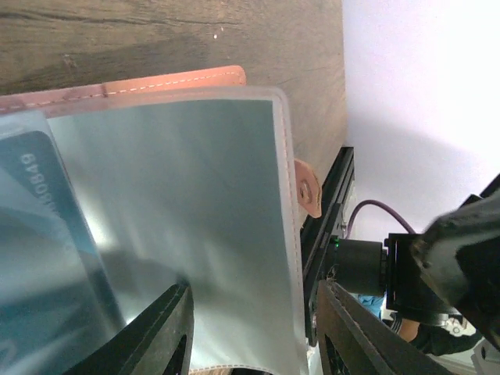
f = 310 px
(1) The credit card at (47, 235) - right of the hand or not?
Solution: No.
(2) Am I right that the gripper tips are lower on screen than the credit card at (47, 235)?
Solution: Yes.
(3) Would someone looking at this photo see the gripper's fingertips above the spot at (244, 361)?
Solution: Yes.
